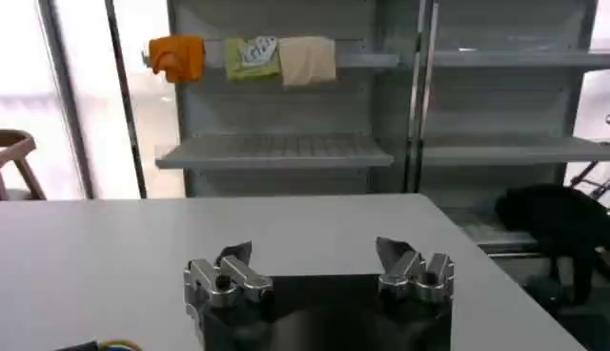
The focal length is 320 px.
the fabric at column 306, row 51 camera range: 108.9 cm.
the fabric at column 306, row 51_width: 18.5 cm.
